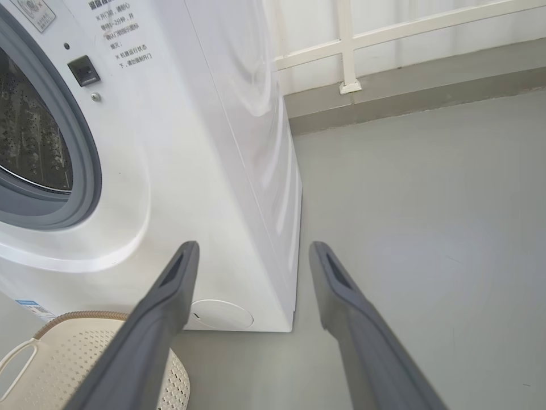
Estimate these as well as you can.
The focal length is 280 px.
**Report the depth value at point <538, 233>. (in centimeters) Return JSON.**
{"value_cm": 49.2}

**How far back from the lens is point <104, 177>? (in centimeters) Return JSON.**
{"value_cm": 29.8}

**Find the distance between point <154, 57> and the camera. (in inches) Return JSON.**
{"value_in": 7.4}

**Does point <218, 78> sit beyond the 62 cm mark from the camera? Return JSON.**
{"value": false}

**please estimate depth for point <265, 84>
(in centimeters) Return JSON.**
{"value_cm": 42.4}

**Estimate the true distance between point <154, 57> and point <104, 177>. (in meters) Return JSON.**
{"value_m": 0.169}

